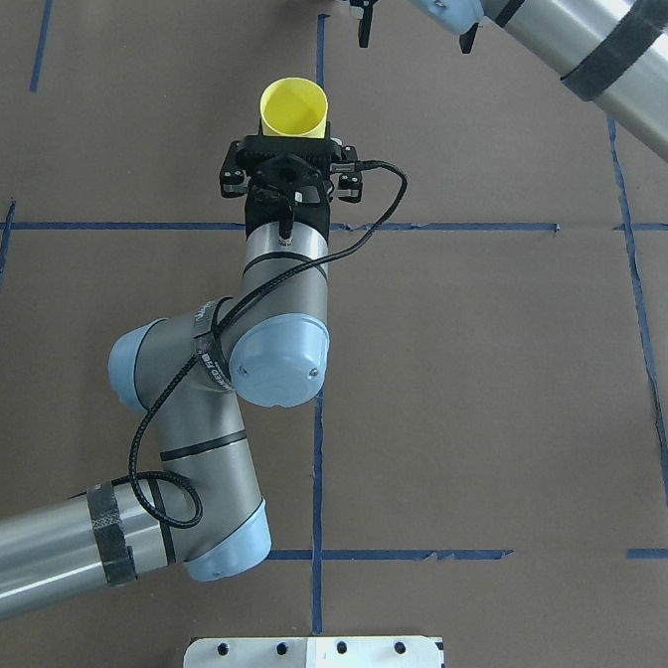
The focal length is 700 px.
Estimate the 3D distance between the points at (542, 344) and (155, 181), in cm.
53.9
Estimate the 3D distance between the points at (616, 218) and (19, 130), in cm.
80.3
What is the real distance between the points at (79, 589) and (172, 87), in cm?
68.7
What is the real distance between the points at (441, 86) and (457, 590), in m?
0.657
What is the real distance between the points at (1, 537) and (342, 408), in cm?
39.6
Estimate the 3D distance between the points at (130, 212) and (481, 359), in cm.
48.3
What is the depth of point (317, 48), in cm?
99.4
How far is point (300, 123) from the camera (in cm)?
69.3
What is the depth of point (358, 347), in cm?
84.4
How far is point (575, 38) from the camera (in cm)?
38.8
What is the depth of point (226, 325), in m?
0.557
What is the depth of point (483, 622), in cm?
73.4
